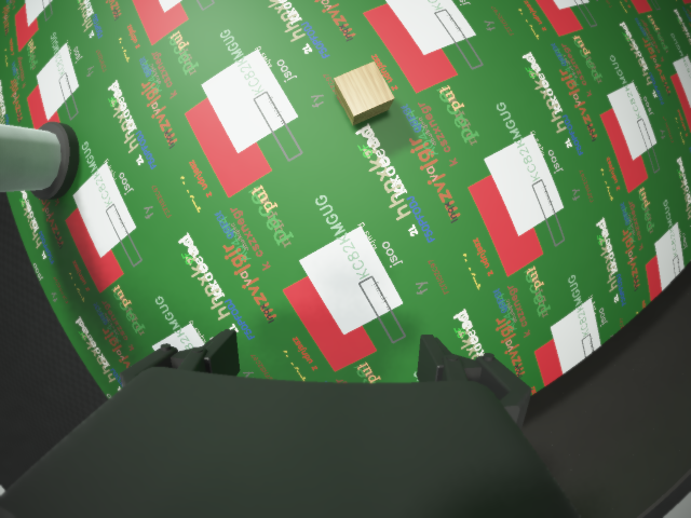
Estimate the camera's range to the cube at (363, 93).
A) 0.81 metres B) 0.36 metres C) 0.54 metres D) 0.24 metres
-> D) 0.24 metres
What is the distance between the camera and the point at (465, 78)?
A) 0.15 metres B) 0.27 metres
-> B) 0.27 metres
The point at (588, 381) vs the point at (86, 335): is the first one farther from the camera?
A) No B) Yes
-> B) Yes
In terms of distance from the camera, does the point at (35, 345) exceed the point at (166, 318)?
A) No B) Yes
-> B) Yes
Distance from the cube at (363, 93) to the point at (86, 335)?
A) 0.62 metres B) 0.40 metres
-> B) 0.40 metres
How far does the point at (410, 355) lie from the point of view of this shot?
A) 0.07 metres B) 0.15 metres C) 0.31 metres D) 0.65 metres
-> C) 0.31 metres
